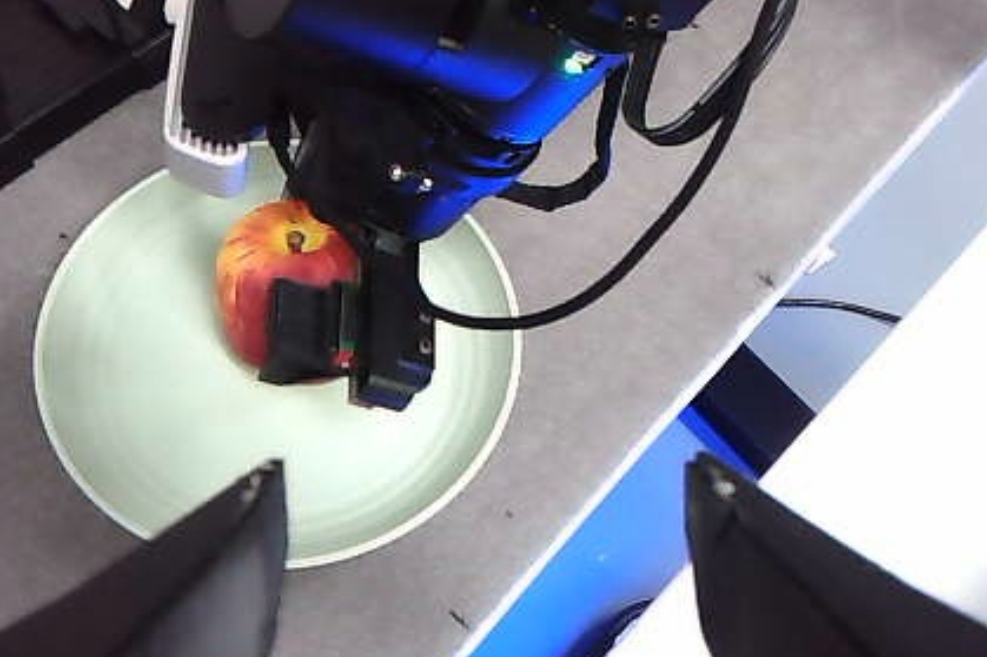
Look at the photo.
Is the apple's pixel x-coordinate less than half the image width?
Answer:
Yes
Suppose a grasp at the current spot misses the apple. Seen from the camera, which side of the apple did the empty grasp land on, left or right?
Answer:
Right
